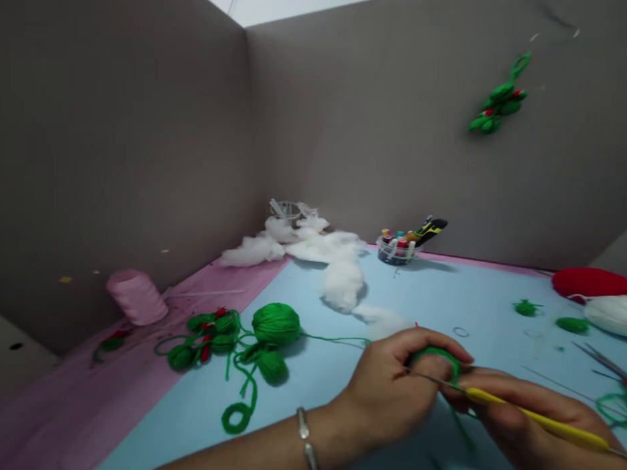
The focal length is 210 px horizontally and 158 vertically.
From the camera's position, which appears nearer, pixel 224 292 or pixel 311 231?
pixel 224 292

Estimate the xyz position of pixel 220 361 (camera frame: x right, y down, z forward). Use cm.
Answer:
(-12.0, 21.6, 26.2)

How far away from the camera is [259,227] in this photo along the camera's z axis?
596 mm

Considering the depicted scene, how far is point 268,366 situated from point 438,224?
44.1 cm

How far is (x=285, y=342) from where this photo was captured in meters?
0.273

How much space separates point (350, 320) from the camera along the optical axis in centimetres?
33.8

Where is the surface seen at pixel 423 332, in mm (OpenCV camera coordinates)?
(92, 109, 185)

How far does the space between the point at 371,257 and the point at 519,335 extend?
287mm

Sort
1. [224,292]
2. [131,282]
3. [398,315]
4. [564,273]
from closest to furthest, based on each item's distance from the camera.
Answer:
[131,282]
[398,315]
[224,292]
[564,273]

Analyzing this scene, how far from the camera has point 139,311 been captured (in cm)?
28.8

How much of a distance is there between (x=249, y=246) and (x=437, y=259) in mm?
468

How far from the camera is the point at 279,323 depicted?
0.265 metres

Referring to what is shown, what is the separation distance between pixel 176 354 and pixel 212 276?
20.9 cm

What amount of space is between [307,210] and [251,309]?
34.2 centimetres

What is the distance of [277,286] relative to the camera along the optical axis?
412 millimetres

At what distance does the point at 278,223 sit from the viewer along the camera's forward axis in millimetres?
514

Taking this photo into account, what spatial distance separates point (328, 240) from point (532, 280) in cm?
44.9

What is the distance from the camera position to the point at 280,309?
289 mm

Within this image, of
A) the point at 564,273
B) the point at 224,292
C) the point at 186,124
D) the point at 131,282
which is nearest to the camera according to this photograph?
the point at 131,282

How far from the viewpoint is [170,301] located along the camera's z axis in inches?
14.09

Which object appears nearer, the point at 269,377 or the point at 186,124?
the point at 269,377

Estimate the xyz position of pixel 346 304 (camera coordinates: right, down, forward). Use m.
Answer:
(0.054, 0.152, 0.354)

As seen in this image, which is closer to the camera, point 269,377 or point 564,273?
point 269,377
